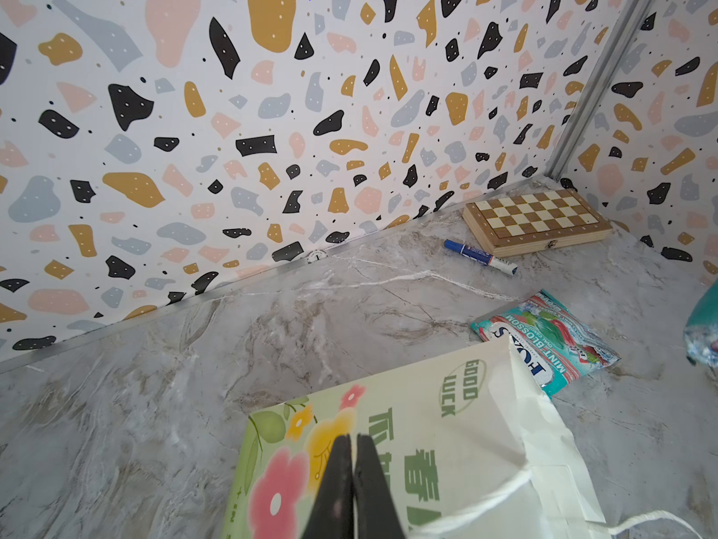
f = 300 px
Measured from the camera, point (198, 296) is 0.516 m away.
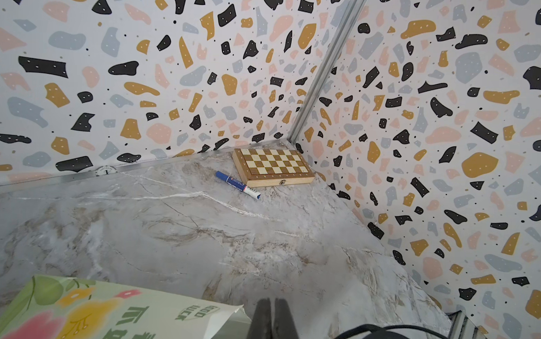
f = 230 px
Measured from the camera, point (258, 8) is 0.520 m away.
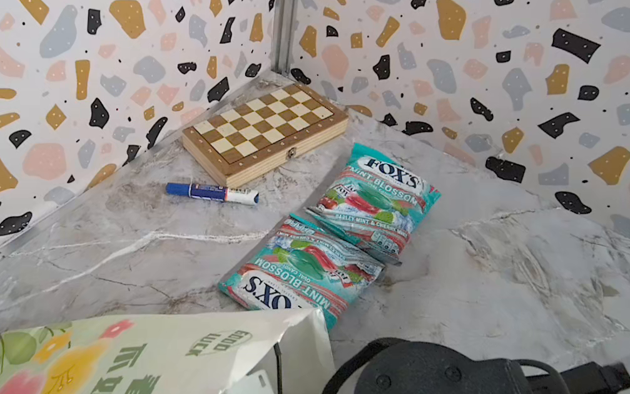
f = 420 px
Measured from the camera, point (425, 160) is 0.703 m away.
